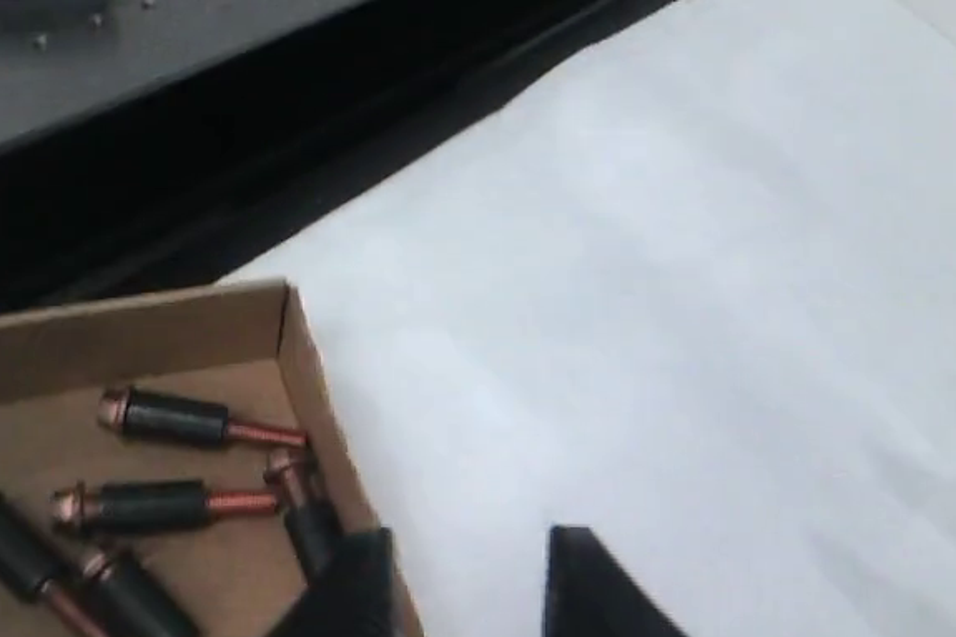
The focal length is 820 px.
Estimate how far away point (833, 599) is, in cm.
36.7
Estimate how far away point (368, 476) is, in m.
0.333
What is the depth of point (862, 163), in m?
0.535
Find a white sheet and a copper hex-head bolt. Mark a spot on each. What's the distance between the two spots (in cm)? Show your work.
White sheet: at (672, 308), depth: about 42.6 cm
Copper hex-head bolt: at (130, 411), depth: about 29.9 cm
Offset in the image plane: about 23.4 cm
Depth offset = 42.6 - 29.9 = 12.7 cm
Total distance = sqrt(offset in the image plane^2 + depth offset^2) = sqrt(23.4^2 + 12.7^2) = 26.6 cm
